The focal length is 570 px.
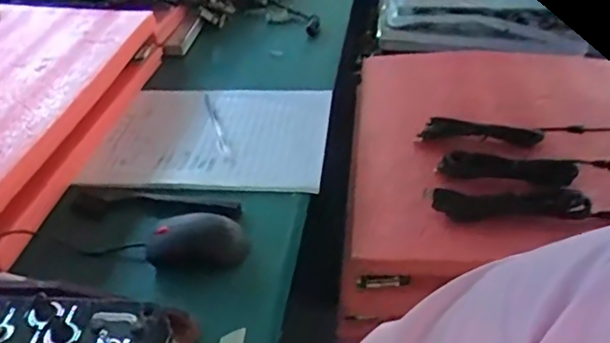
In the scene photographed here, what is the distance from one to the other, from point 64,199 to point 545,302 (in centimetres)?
51.3

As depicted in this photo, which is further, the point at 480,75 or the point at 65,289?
the point at 480,75

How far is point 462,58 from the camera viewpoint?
34.27 inches

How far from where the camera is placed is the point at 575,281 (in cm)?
23.3

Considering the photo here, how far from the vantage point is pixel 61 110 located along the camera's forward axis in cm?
62.6

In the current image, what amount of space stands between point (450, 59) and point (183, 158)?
447mm

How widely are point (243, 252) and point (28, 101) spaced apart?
11.67 inches

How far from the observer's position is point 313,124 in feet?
2.443

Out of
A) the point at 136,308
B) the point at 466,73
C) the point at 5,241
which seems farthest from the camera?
the point at 466,73

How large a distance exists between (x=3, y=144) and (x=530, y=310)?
1.695 feet

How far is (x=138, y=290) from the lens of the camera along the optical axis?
21.34 inches

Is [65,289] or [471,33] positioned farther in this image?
[471,33]

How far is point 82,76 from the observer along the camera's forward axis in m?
0.676

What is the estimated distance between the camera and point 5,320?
0.415 meters

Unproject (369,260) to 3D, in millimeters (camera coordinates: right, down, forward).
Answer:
(65, 89, 574)

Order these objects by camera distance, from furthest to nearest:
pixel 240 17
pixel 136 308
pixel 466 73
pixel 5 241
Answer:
pixel 240 17, pixel 466 73, pixel 5 241, pixel 136 308

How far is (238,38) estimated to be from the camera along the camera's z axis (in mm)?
971

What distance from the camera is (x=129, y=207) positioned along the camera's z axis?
1.992 ft

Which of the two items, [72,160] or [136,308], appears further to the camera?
[72,160]

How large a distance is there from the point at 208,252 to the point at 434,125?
0.321 meters

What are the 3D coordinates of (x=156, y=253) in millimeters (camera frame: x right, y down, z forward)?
(-142, 79, 545)

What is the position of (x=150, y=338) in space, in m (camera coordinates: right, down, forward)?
(-0.112, 0.121, 0.413)

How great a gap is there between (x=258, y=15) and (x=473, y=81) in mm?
366
